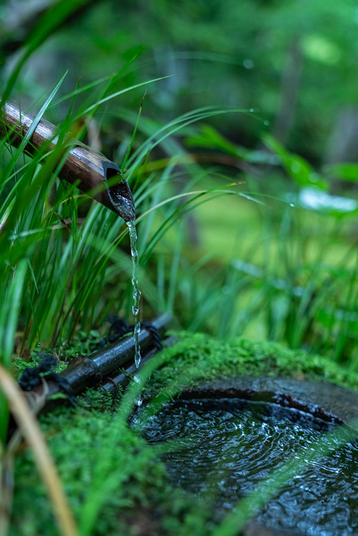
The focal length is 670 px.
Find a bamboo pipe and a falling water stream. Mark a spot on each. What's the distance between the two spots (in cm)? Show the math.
Bamboo pipe: at (106, 365), depth: about 104.3 cm
Falling water stream: at (135, 265), depth: about 111.4 cm
Gap in the image plane: about 16.0 cm
Depth gap = 111.4 - 104.3 = 7.1 cm
Total distance = sqrt(gap in the image plane^2 + depth gap^2) = sqrt(16.0^2 + 7.1^2) = 17.5 cm
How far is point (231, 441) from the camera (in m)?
1.05
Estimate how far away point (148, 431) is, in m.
1.03
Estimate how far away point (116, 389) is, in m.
1.04
